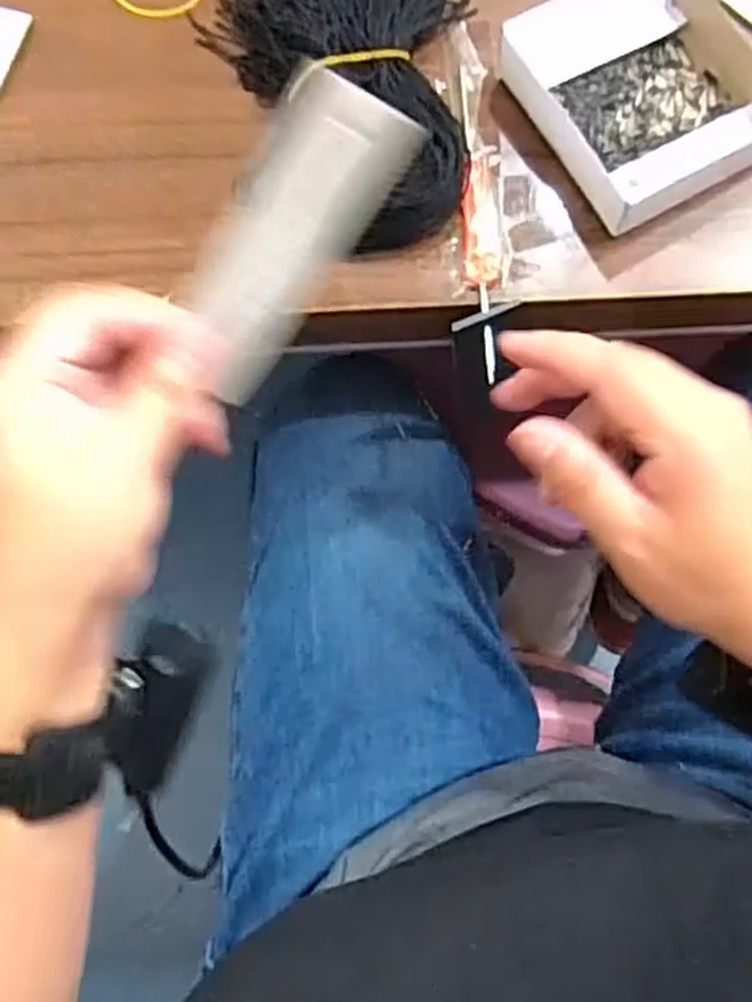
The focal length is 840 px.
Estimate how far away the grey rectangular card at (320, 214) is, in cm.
27.9
